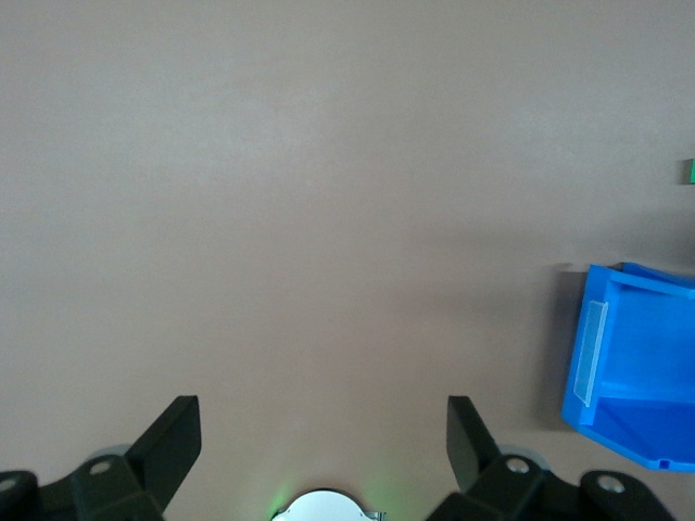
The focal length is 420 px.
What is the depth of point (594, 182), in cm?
60.4
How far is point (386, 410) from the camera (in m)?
0.691
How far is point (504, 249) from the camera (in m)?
0.629
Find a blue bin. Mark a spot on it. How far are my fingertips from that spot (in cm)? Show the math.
Where the fingertips would meet: at (324, 424), depth: about 16.4 cm
Blue bin: at (631, 382), depth: about 65.6 cm
Forward = object depth - fingertip depth = 65.6 - 16.4 = 49.2 cm
Right of the fingertips: about 45.2 cm
Down from the fingertips: about 12.3 cm
Total distance = sqrt(forward^2 + right^2 + down^2) = sqrt(49.2^2 + 45.2^2 + 12.3^2) = 67.9 cm
